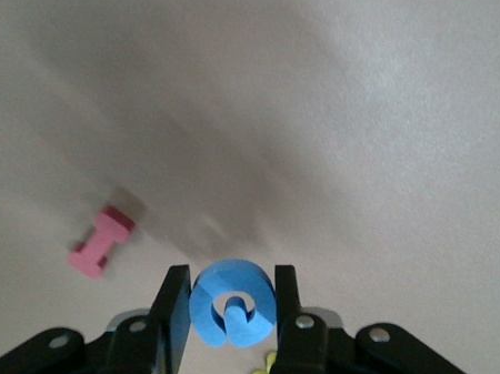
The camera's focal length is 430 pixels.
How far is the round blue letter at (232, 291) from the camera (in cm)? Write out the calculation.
Real span ≈ 2.9 cm
Opposite edges: (232, 259), (232, 344)
Span in pixels = 344 - 259 = 85 px
Distance = focal length × real span / span in pixels = 430 × 2.9 / 85 = 14.7 cm
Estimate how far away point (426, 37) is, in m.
0.166
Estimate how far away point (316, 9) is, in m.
0.165
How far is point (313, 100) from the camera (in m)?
0.173
